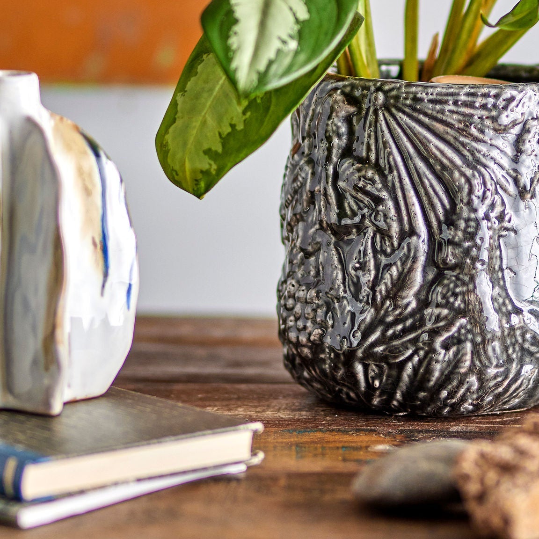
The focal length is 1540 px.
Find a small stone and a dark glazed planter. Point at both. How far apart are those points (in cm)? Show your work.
Small stone: pixel (411, 475), depth ≈ 54.4 cm
Dark glazed planter: pixel (443, 240), depth ≈ 61.3 cm
Offset in the image plane ≈ 7.7 cm
Depth offset = 61.3 - 54.4 = 6.9 cm
Total distance = √(offset in the image plane² + depth offset²) = √(7.7² + 6.9²) = 10.3 cm
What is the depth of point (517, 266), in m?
0.619
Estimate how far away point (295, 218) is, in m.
0.645
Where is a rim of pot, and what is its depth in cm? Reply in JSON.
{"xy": [496, 75], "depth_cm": 70.2}
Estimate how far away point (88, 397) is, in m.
0.605
